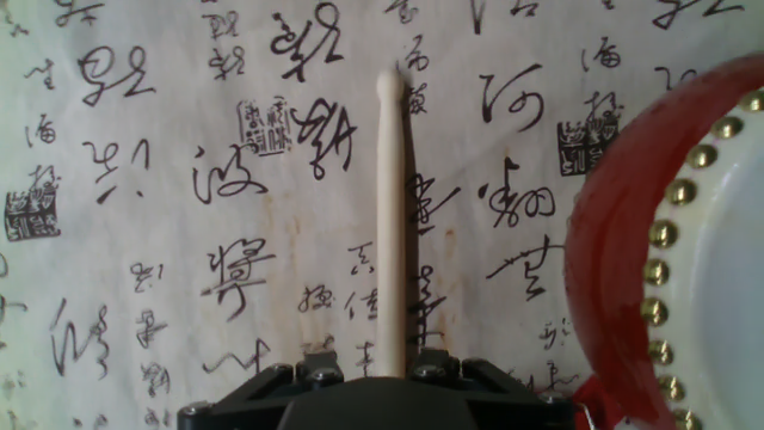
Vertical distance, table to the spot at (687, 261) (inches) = 4
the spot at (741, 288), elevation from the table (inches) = 5
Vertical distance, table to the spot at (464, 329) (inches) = 0
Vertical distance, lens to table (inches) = 11
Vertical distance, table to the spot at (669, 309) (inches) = 4
